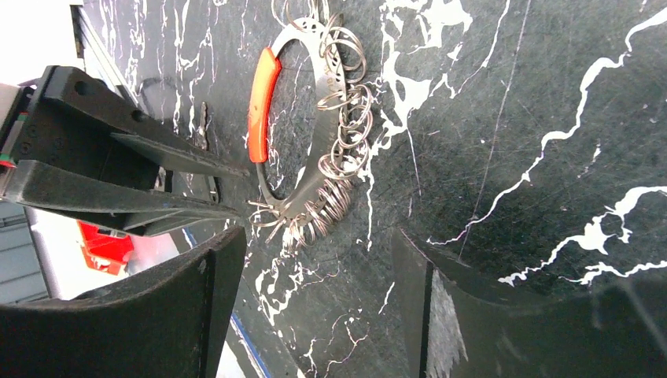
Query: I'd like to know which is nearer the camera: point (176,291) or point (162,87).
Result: point (176,291)
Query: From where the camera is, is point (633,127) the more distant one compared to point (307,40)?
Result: no
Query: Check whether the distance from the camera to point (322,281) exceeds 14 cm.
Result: yes
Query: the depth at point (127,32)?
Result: 41.9 cm
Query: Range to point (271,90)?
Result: 22.5 cm
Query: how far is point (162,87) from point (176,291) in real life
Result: 35.4 cm
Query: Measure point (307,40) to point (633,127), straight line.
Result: 15.1 cm
